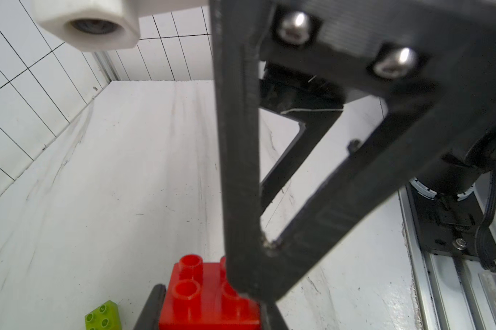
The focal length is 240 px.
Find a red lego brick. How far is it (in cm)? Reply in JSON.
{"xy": [208, 320], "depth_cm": 6.8}
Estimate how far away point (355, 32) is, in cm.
4.7
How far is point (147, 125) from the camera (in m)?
0.521
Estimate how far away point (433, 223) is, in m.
0.292
